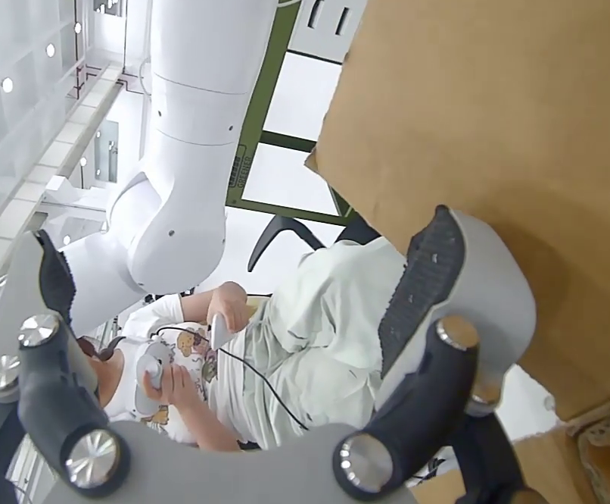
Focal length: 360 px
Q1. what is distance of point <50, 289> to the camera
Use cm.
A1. 9.0 centimetres.

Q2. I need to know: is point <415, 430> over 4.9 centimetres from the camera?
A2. Yes.

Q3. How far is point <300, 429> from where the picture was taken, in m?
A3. 0.675 metres.

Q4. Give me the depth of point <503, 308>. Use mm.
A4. 86 millimetres.

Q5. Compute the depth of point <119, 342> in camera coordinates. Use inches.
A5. 35.5 inches.

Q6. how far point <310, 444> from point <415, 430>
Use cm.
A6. 2.0 centimetres.

